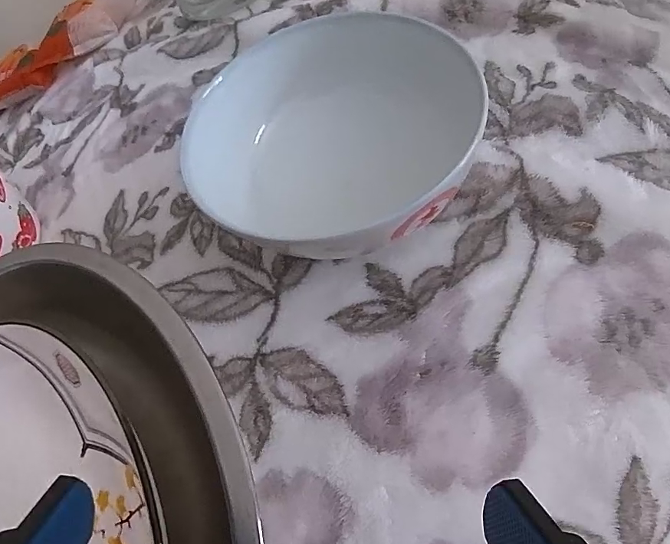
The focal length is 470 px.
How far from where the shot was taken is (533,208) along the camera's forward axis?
176 mm

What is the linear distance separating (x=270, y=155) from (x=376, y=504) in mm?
143

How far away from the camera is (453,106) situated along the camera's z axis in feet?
0.525

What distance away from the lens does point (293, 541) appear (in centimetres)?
14.7

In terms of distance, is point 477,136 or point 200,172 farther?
point 200,172

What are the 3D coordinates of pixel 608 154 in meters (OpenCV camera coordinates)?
(0.119, -0.055, 0.177)

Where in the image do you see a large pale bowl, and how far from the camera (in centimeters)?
[330, 139], 19.2 centimeters

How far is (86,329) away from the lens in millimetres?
147

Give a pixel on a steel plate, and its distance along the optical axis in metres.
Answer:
[198,383], 0.121 metres

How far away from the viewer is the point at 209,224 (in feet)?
0.722

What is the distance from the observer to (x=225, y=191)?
177 millimetres

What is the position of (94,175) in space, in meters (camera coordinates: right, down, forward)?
(-0.150, -0.066, 0.268)

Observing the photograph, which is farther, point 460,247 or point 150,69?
point 150,69

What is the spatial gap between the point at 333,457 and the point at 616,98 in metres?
0.207

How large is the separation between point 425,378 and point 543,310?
5.0 cm

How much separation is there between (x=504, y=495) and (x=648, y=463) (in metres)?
0.079

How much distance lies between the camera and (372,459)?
15.4 centimetres

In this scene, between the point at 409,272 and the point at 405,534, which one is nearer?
the point at 405,534

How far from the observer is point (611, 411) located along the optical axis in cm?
13.8
